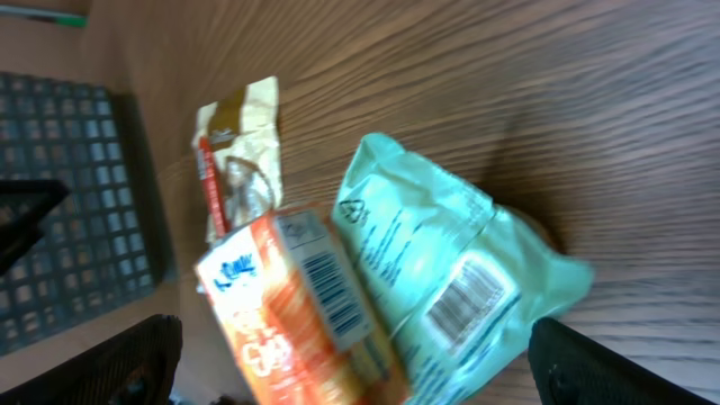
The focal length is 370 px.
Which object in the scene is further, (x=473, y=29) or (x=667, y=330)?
(x=473, y=29)

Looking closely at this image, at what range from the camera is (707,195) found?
0.453ft

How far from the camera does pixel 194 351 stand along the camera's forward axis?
2.046 feet

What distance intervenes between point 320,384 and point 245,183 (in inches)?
10.87

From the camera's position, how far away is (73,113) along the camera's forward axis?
52.9 cm

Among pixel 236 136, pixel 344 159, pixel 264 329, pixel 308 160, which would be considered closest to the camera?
pixel 264 329

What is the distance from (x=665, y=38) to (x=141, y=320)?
999 mm

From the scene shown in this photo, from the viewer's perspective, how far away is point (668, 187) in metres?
0.146

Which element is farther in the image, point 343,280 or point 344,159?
point 344,159

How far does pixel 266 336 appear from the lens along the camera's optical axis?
11.5cm

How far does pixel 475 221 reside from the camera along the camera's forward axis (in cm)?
10.3

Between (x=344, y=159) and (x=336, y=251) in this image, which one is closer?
(x=336, y=251)

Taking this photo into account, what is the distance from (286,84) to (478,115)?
0.179 metres

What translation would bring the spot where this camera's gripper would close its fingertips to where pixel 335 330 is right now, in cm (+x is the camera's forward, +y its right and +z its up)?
(1.3, -0.6, -0.4)

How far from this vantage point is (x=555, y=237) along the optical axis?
0.589 feet

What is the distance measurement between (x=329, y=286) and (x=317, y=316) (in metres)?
0.010

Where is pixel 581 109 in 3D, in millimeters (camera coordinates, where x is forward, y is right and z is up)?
(162, 100, 41)

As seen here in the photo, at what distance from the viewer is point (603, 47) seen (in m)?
0.153

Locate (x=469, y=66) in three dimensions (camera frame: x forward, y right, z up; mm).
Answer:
(195, 61, 72)

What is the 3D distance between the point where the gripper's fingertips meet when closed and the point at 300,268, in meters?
0.027

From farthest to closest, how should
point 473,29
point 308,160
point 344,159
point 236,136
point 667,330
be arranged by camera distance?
1. point 236,136
2. point 308,160
3. point 344,159
4. point 473,29
5. point 667,330

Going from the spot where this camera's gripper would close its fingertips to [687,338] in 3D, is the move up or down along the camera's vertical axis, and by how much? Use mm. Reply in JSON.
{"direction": "down", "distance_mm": 22}

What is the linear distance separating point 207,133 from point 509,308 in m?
0.363

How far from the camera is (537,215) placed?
0.184 metres

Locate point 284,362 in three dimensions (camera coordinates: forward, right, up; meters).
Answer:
(0.111, -0.022, -0.050)

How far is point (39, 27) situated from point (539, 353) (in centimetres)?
117.9

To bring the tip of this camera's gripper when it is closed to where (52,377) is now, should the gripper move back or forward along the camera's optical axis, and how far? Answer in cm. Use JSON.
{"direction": "back", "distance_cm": 3.3}
